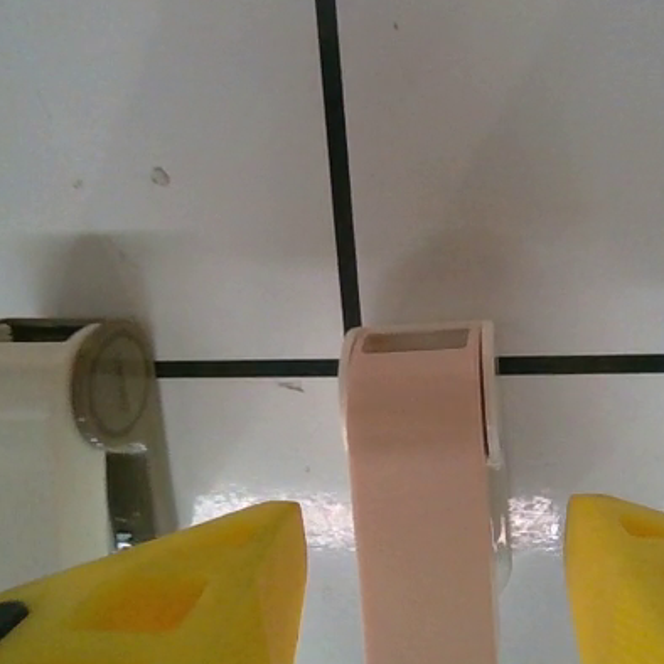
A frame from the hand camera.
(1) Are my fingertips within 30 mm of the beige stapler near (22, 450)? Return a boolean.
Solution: False
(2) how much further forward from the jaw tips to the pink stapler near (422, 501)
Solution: Approx. 12 mm
